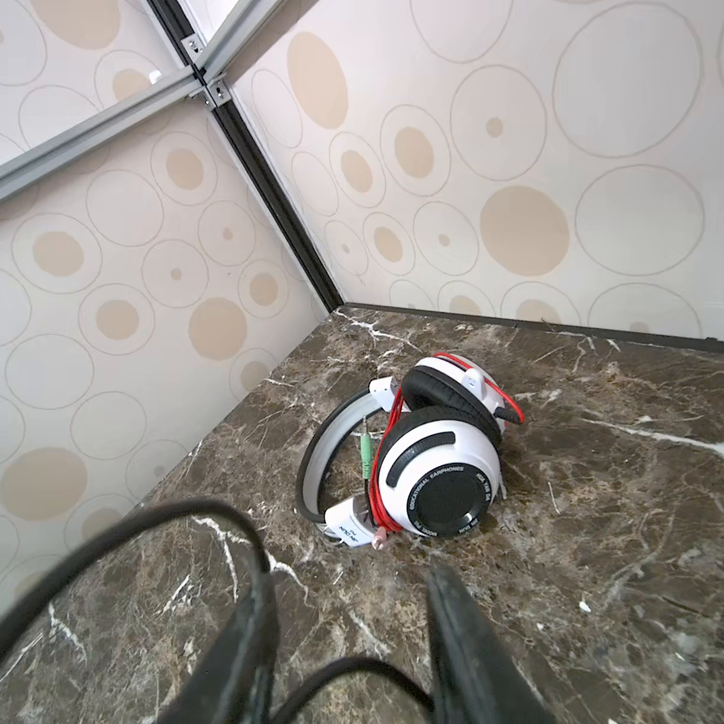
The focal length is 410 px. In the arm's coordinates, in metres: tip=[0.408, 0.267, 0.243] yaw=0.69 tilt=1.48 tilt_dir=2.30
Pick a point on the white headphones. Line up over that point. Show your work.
White headphones: pixel (428, 463)
Spot straight below the gripper: below the image
Error right in the image ≈ -0.004 m
Error up in the image ≈ 0.158 m
Image right, in the arm's axes = (cos(yaw), sin(yaw)) = (cos(0.69), sin(0.69)) = (0.771, 0.637)
Image up, in the arm's axes = (-sin(yaw), cos(yaw)) = (-0.637, 0.771)
Move = error right × image right + error up × image up = -0.004 × (0.771, 0.637) + 0.158 × (-0.637, 0.771) = (-0.104, 0.119) m
Target = tip + move = (0.408, 0.267) + (-0.104, 0.119) = (0.304, 0.386) m
Distance to move = √((-0.104)² + 0.119²) = 0.158 m
Lined up before the move (within 0.02 m)? 0.158 ≥ 0.02, so no
